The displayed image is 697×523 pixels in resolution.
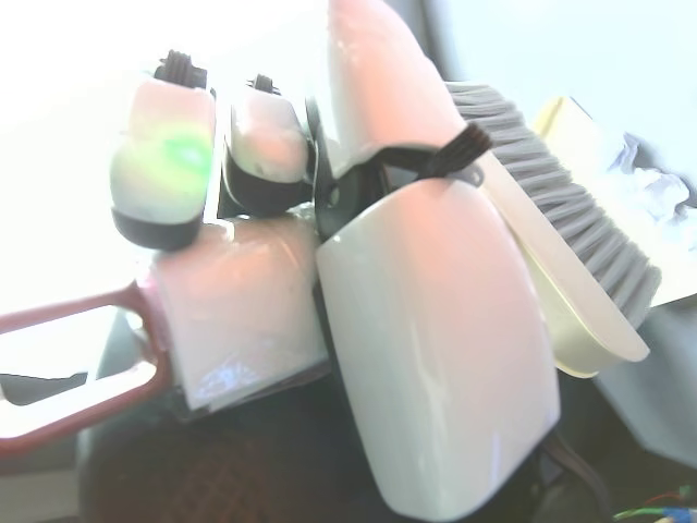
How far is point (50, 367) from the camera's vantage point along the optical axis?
49.5cm
